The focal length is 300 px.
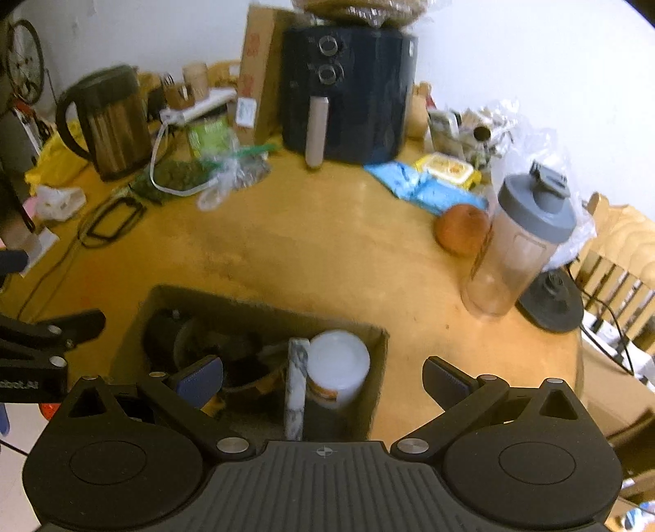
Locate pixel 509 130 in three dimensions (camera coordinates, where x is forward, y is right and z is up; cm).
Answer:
(54.0, 42.3, 34.9)

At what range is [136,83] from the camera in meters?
0.480

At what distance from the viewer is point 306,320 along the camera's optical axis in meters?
0.275

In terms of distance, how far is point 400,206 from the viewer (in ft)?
1.669

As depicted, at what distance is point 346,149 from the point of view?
0.562 m

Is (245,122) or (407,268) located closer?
(407,268)

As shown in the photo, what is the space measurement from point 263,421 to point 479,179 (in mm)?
552

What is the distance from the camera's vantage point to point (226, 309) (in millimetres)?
288

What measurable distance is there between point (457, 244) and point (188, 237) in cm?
40.1

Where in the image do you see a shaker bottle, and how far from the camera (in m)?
[519, 245], 0.263 m

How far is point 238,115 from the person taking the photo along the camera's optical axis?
21.74 inches

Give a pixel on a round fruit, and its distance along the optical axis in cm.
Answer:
(461,229), 39.7 cm

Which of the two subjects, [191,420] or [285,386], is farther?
[285,386]

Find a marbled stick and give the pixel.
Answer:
(297,380)

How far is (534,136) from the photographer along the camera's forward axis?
37.9 cm

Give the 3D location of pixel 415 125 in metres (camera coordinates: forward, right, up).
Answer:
(0.676, 0.232, 0.401)

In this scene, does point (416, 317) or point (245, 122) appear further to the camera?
point (245, 122)

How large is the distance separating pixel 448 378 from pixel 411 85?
0.594 metres

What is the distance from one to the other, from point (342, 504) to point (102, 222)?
2.047 ft

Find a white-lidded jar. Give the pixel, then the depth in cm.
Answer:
(338, 360), 25.0 cm

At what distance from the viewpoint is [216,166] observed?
529mm
